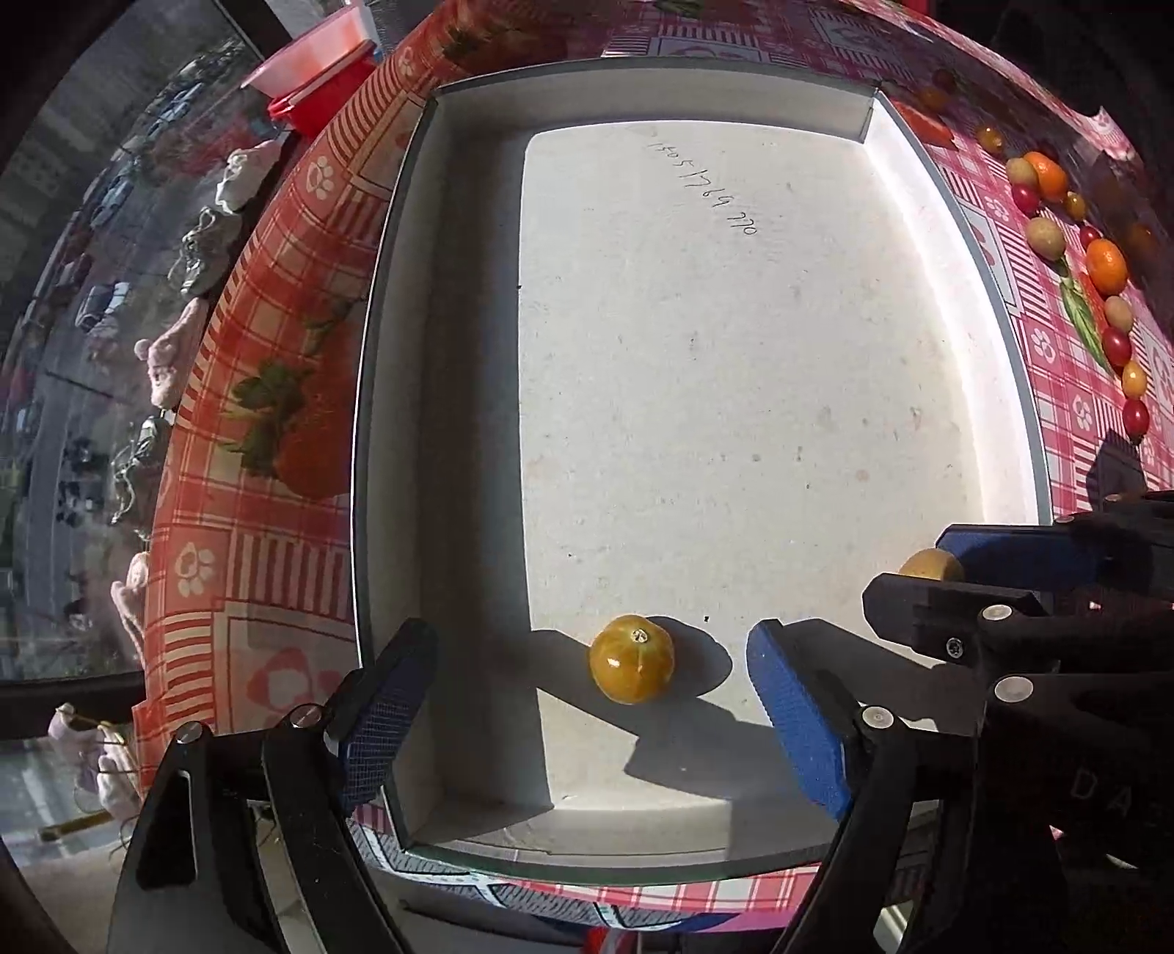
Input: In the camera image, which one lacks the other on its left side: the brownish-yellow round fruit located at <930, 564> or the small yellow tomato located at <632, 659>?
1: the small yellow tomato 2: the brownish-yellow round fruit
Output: 1
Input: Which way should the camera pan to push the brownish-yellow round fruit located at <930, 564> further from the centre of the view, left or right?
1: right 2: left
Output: 2
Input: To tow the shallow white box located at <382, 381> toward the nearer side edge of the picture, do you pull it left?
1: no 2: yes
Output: 2
